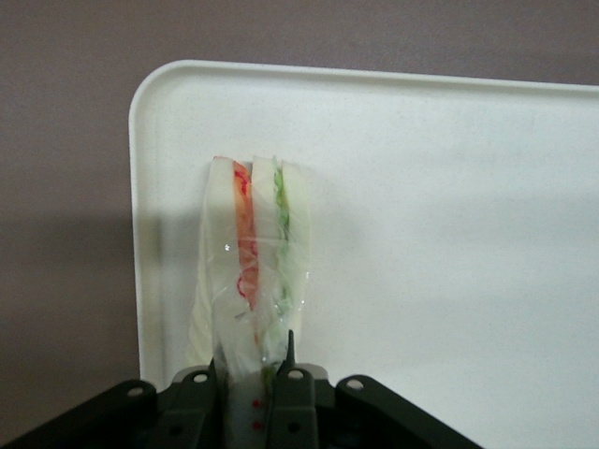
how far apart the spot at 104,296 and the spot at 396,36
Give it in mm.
Looks like 242 mm.
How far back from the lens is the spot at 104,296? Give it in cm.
About 23.1 cm from the camera.
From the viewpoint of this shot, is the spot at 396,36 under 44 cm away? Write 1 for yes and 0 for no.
1
